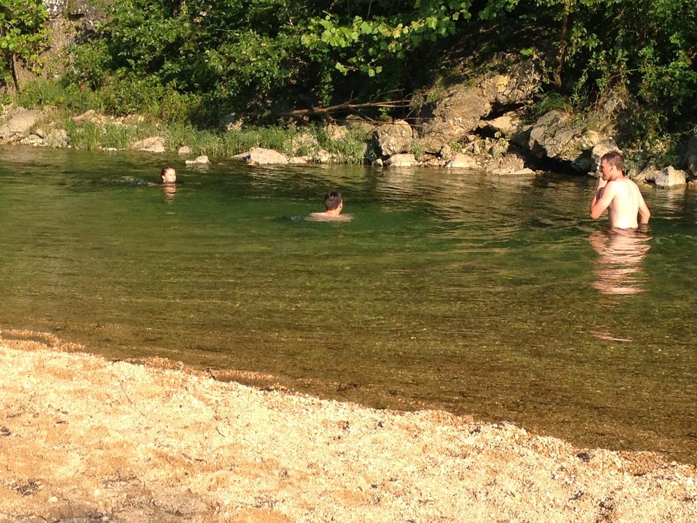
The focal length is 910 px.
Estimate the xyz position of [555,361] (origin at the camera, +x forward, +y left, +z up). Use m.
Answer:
(6.32, -1.45, -0.70)

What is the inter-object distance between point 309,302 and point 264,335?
1.08 metres

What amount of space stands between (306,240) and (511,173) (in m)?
11.0

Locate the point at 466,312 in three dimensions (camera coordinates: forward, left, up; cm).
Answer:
(768, -100, -43)

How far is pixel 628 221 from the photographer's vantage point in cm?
1178

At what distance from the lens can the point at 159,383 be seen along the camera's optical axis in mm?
5394

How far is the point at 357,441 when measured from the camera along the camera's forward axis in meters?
4.61

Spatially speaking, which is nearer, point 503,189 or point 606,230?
point 606,230

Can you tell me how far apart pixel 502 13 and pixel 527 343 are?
19.5m

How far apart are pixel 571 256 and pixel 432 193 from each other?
255 inches

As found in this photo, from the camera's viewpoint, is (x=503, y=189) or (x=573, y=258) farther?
(x=503, y=189)

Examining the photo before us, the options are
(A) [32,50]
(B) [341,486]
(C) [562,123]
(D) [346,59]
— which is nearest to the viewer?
(B) [341,486]

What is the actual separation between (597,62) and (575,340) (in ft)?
54.8

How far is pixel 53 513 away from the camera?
3681 mm

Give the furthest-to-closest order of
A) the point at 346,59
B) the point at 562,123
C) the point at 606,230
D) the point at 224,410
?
the point at 346,59, the point at 562,123, the point at 606,230, the point at 224,410

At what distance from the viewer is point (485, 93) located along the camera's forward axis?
23793 millimetres

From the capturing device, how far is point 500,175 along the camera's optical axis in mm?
20670

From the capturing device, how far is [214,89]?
2736 cm

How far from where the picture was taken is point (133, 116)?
29208mm

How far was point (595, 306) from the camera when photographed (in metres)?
7.92

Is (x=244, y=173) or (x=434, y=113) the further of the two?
(x=434, y=113)

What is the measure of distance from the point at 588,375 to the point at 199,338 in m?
2.83

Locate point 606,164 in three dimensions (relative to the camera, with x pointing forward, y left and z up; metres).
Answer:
(11.20, -3.19, 1.20)
